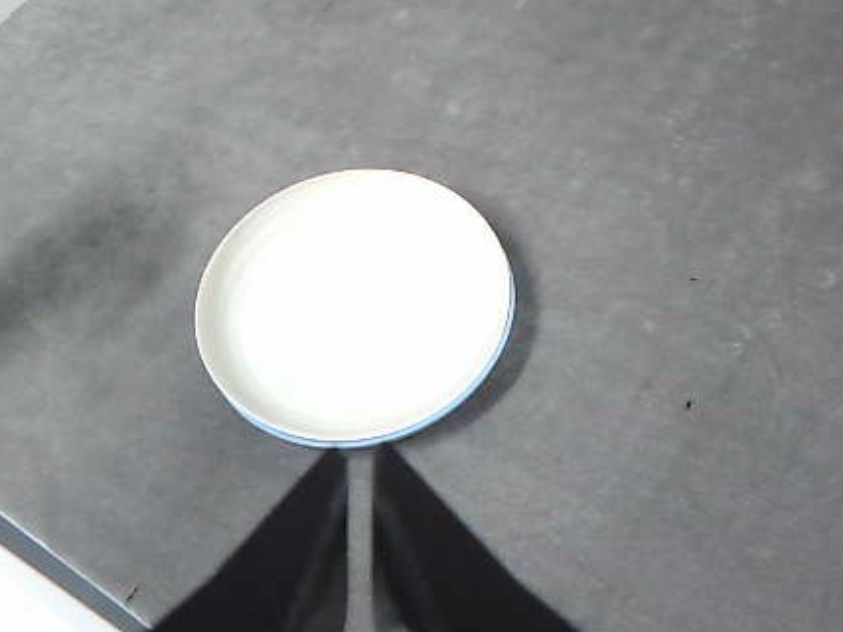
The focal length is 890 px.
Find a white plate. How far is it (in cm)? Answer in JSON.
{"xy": [354, 305], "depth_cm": 58.0}
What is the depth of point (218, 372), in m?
0.556
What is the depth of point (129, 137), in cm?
75.1
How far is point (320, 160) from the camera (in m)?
0.685
